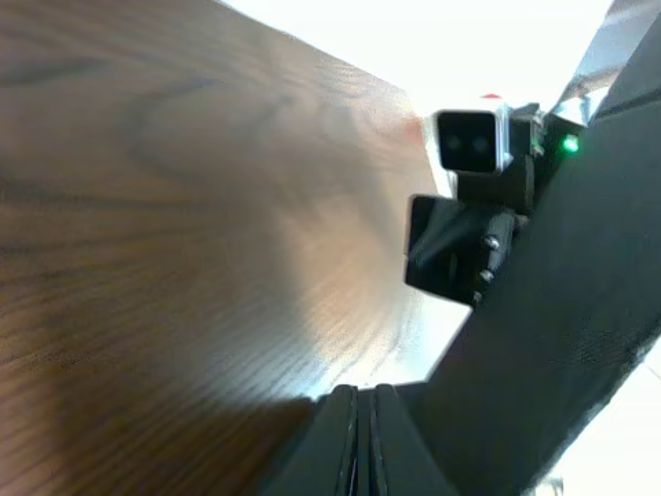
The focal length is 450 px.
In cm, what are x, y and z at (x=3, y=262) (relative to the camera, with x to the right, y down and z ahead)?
(-11.6, 0.5, 16.6)

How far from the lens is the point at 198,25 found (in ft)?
1.02

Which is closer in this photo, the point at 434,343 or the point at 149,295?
the point at 149,295

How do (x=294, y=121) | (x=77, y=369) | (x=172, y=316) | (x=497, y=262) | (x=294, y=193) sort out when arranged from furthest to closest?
(x=294, y=121), (x=294, y=193), (x=497, y=262), (x=172, y=316), (x=77, y=369)

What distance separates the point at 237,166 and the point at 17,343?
7.05 inches

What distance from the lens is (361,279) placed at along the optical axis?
0.46 m

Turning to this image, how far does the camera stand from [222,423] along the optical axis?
9.47 inches

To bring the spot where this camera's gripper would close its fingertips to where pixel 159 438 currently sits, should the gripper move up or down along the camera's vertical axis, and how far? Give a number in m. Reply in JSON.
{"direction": "down", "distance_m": 0.052}

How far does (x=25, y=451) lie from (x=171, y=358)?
71 mm

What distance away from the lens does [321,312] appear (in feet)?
1.21

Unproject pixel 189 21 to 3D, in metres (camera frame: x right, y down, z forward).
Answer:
(-0.093, -0.150, 0.301)

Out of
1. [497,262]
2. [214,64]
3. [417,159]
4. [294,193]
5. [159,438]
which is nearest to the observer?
[159,438]

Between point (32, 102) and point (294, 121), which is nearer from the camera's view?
point (32, 102)

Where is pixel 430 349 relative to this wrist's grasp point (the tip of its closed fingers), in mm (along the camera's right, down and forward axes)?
(135, 108, 526)

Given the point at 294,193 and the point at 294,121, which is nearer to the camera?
the point at 294,193

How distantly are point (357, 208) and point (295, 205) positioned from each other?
0.14 meters

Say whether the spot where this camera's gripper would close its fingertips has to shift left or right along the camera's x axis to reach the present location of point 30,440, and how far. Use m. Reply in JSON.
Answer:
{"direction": "left", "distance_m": 0.109}

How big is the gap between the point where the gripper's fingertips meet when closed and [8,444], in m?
0.13

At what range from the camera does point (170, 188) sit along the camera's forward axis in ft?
0.81

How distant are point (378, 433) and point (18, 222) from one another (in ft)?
0.54

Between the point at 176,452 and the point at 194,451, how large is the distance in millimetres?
11

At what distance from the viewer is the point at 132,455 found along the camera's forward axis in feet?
0.63

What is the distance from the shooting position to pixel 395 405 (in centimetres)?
8.0

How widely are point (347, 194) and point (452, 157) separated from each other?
0.667 feet

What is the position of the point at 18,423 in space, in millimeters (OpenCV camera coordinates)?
(-105, 60, 158)

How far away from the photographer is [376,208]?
556 millimetres

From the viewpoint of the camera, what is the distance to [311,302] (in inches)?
13.99
